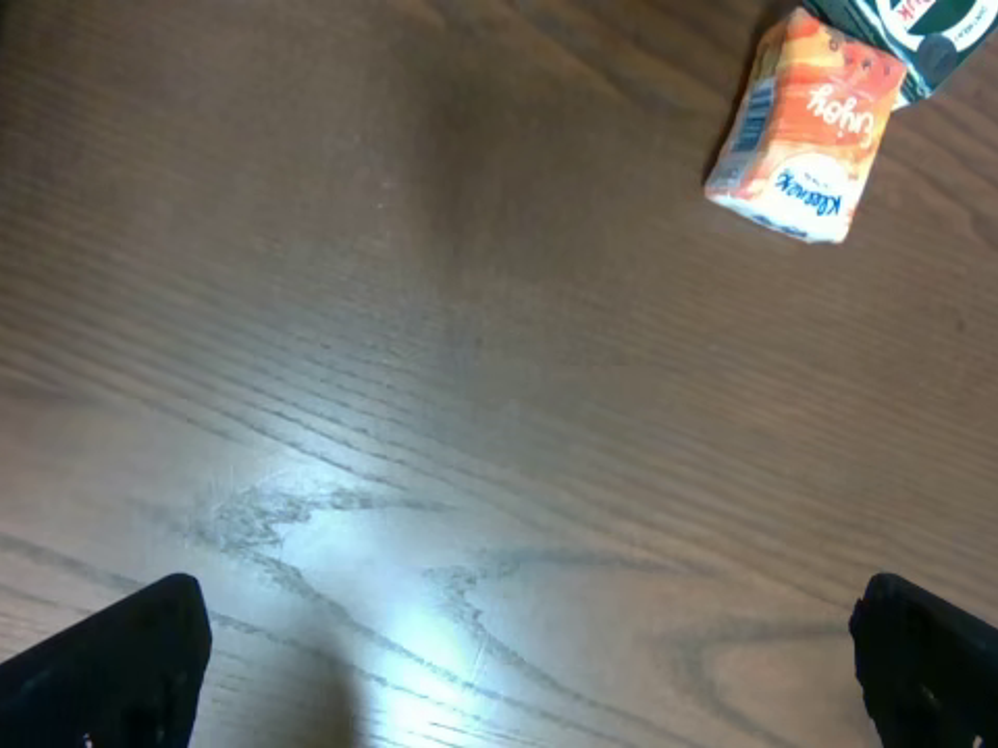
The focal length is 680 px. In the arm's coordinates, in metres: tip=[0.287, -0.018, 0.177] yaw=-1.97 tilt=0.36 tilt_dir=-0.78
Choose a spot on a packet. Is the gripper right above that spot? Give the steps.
Packet: at (932, 32)
Spot straight below the gripper: (455, 403)
Error right in the picture ≈ 0.179 m
Error up in the picture ≈ 0.147 m
Picture right, in the arm's axes = (cos(yaw), sin(yaw)) = (cos(-1.97), sin(-1.97)) = (-0.389, -0.921)
Picture up, in the arm's axes = (-sin(yaw), cos(yaw)) = (0.921, -0.389)
Move = error right × picture right + error up × picture up = 0.179 × (-0.389, -0.921) + 0.147 × (0.921, -0.389) = (0.066, -0.222) m
New position = tip + move = (0.287, -0.018) + (0.066, -0.222) = (0.353, -0.240) m
Distance to move = √(0.066² + (-0.222)²) = 0.232 m
Lined up (within 0.02 m)? 0.232 ≥ 0.02, so no
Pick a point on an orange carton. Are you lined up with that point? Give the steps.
Orange carton: at (791, 175)
Spot straight below the gripper: (455, 403)
Error right in the picture ≈ 0.123 m
Error up in the picture ≈ 0.091 m
Picture right, in the arm's axes = (cos(yaw), sin(yaw)) = (cos(-1.97), sin(-1.97)) = (-0.389, -0.921)
Picture up, in the arm's axes = (-sin(yaw), cos(yaw)) = (0.921, -0.389)
Move = error right × picture right + error up × picture up = 0.123 × (-0.389, -0.921) + 0.091 × (0.921, -0.389) = (0.036, -0.149) m
New position = tip + move = (0.287, -0.018) + (0.036, -0.149) = (0.323, -0.167) m
Distance to move = √(0.036² + (-0.149)²) = 0.153 m
Lined up (within 0.02 m)? 0.153 ≥ 0.02, so no
